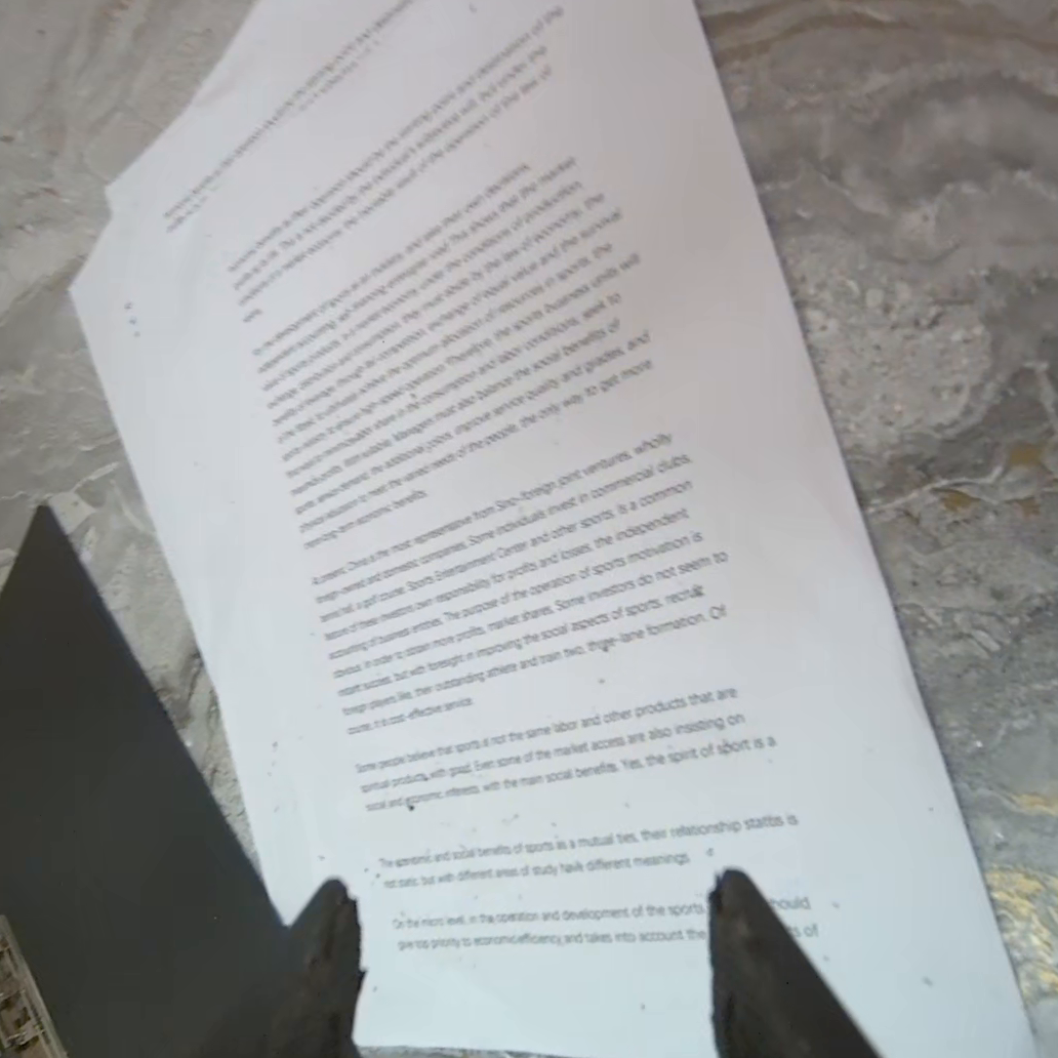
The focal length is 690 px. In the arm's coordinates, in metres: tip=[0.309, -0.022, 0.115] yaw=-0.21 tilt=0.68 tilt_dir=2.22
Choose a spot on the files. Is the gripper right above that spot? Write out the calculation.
Files: pixel (542, 456)
Spot straight below the gripper: (717, 712)
Gap right in the image ≈ -0.051 m
Gap up in the image ≈ 0.064 m
Image right, in the arm's axes = (cos(yaw), sin(yaw)) = (cos(-0.21), sin(-0.21)) = (0.978, -0.208)
Image up, in the arm's axes = (-sin(yaw), cos(yaw)) = (0.208, 0.978)
Move = gap right × image right + gap up × image up = -0.051 × (0.978, -0.208) + 0.064 × (0.208, 0.978) = (-0.037, 0.073) m
Target = tip + move = (0.309, -0.022) + (-0.037, 0.073) = (0.272, 0.051) m
Length of the move = √((-0.037)² + 0.073²) = 0.082 m
Lined up (within 0.02 m)? 0.082 ≥ 0.02, so no
